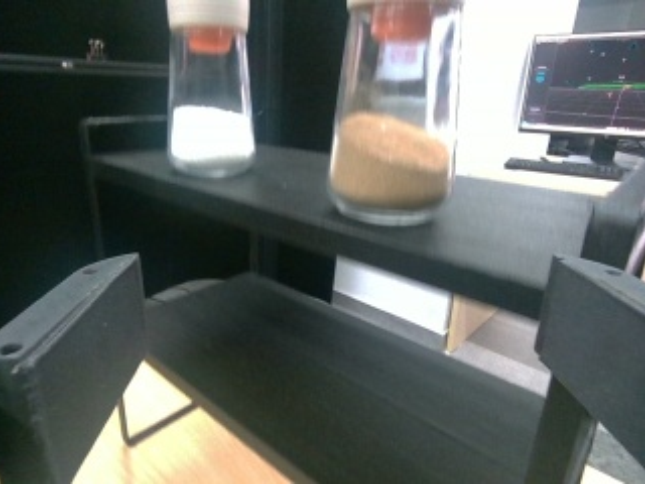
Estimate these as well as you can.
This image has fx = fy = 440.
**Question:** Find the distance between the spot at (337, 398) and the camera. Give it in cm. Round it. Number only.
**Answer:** 33

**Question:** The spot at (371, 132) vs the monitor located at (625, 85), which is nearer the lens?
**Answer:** spot at (371, 132)

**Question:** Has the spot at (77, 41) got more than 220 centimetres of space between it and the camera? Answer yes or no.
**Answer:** no

